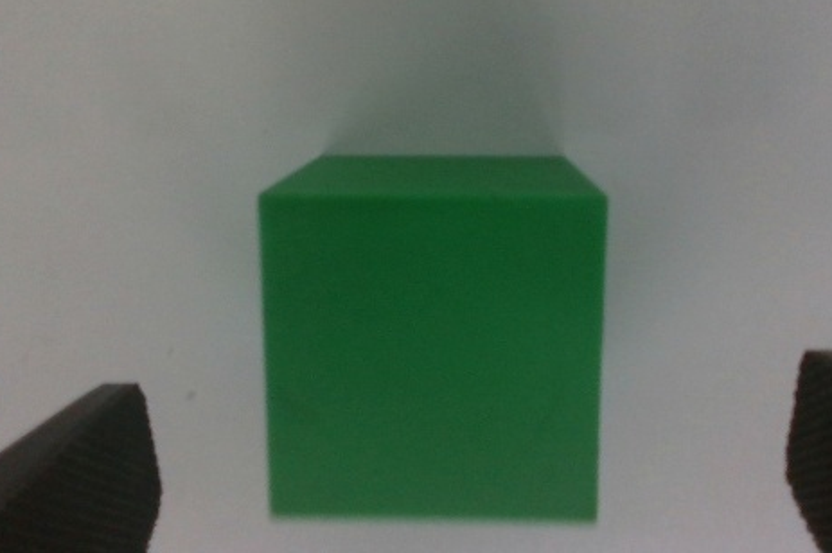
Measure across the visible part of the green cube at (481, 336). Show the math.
True span: about 4.9 cm
Endpoints: (264, 333), (600, 339)
Span in pixels = sqrt((600 - 264)^2 + (339 - 333)^2) = 336 px
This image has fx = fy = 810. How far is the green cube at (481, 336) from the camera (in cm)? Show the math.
Depth = focal length * true span / span in pixels = 810 * 4.9 / 336 = 11.8 cm
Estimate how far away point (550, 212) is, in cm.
11.7
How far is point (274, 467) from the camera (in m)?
0.122
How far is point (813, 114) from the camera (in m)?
0.159
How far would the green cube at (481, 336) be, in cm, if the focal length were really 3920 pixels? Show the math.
Depth = focal length * true span / span in pixels = 3920 * 4.9 / 336 = 57.2 cm
